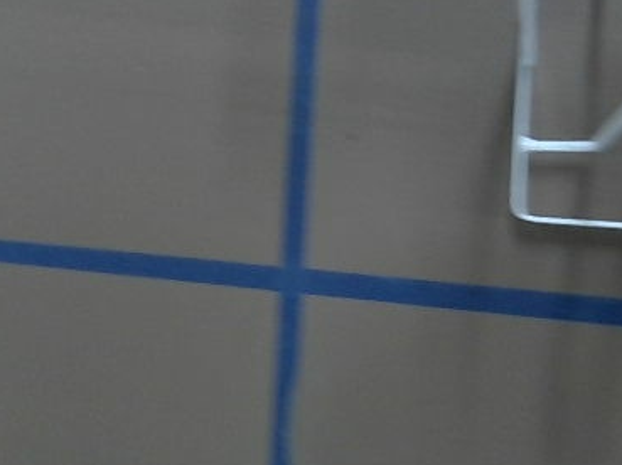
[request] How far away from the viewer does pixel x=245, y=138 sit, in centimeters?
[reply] ~31.2 cm.
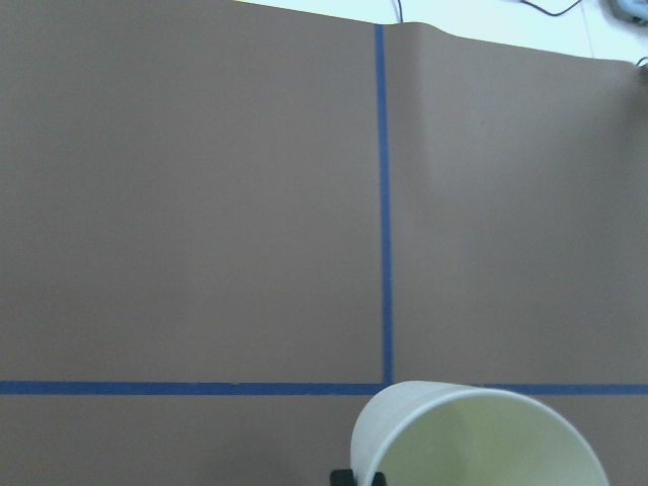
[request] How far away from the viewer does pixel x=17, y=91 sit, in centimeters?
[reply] ~42.4 cm.
